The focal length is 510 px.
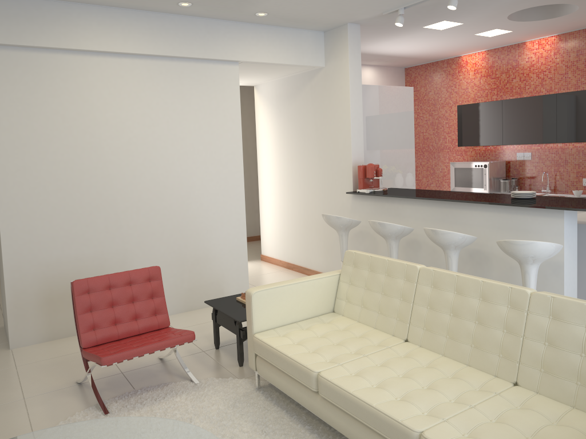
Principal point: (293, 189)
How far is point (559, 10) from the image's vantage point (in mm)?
6044

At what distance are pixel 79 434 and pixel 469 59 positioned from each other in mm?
7712

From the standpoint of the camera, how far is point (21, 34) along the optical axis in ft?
14.9

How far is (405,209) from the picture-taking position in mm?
5365

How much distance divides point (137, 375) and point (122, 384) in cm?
16

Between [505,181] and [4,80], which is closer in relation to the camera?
[4,80]

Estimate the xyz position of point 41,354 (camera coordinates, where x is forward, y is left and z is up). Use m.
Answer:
(4.53, 2.25, -1.47)

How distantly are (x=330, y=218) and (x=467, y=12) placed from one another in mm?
2773

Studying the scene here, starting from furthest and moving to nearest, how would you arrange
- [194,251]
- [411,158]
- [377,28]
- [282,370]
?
[411,158] → [377,28] → [194,251] → [282,370]

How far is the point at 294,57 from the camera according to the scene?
6.10 meters

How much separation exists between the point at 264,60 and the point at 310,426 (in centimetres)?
407

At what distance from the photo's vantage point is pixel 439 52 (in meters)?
8.06

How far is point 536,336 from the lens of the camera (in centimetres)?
262

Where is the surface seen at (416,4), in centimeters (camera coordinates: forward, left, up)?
(523, -127, 191)

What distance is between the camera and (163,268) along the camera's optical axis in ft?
17.8

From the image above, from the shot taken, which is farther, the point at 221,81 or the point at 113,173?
the point at 221,81

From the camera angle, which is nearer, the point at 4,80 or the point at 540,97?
the point at 4,80

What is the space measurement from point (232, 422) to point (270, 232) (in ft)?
15.3

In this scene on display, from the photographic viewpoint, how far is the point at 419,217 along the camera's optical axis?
521 cm

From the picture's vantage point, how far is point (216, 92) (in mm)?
5662

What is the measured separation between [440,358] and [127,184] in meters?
3.52

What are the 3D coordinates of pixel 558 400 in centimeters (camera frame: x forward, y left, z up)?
(246, -129, -103)

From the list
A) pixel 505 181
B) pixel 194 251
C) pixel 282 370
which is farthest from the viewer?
pixel 505 181
